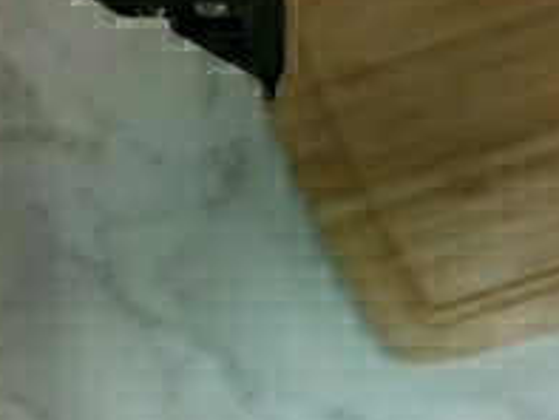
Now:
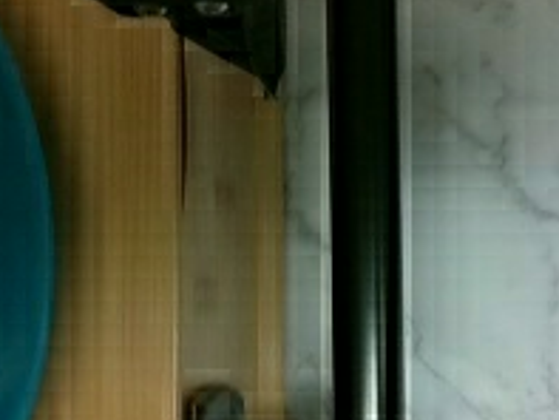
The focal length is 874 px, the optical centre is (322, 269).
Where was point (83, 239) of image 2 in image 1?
out of view
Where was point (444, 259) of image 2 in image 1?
[72, 374]
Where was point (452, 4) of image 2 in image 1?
[50, 150]
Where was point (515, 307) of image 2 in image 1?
[138, 407]
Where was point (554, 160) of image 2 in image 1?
[153, 272]
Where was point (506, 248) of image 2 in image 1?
[124, 356]
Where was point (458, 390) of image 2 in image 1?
out of view
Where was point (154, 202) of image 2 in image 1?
out of view
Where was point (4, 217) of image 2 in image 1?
out of view
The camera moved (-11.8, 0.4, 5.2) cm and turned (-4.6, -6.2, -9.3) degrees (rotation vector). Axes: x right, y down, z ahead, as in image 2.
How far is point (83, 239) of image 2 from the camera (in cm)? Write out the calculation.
Same point in image 1: out of view, so can't triangulate
Estimated depth ≈ 22.7 cm
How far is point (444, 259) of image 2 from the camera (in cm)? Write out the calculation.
Same point in image 1: (72, 374)
Lens distortion: small
With the camera's turn undone = (72, 374) rotated by (4.6, 6.2, 9.3) degrees = (165, 269)
Shift in x = 165 − 444 = -279 px
Pixels from centre = 165 − 322 = -157 px
Depth = (focal length × move right − pixels from centre × move ahead) ÷ shift = (874 × (-11.8) − (-157) × 5.2) ÷ (-279) = (-10313.2 − (-816.4)) ÷ (-279) = -9496.8 ÷ (-279) = 34.0 cm
